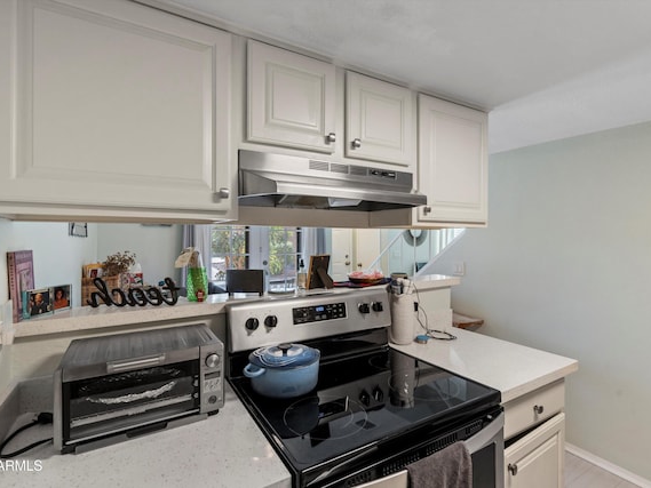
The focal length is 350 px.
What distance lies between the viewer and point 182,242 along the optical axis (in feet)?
15.2

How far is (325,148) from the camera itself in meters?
1.31

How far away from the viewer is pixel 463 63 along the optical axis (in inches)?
53.0

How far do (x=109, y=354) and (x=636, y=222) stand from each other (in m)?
2.70

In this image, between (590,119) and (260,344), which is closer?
(260,344)

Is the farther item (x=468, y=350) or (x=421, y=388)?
(x=468, y=350)

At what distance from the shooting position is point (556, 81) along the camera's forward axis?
1.49 m

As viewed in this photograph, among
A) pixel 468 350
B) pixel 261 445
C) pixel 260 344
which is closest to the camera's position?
pixel 261 445

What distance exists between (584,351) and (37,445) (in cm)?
279

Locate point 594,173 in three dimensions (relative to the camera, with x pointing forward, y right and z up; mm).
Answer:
(2212, 1720, 454)

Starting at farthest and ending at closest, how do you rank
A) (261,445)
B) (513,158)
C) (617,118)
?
1. (513,158)
2. (617,118)
3. (261,445)

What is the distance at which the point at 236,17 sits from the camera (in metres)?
1.08

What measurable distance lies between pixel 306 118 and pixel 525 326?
229 cm

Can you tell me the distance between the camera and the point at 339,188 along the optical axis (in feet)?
4.13

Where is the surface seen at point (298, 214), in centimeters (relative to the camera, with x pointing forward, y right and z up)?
(172, -14, 15)

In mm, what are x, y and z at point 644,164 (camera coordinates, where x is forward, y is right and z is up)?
(2003, 1850, 464)

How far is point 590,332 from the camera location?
223 centimetres

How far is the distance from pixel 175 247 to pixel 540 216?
4.17 m

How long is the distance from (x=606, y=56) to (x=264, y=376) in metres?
1.68

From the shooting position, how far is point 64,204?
2.95 feet

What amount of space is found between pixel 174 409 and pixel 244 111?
95 centimetres

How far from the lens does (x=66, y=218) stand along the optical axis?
1.01 metres

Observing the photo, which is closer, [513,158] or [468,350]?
[468,350]
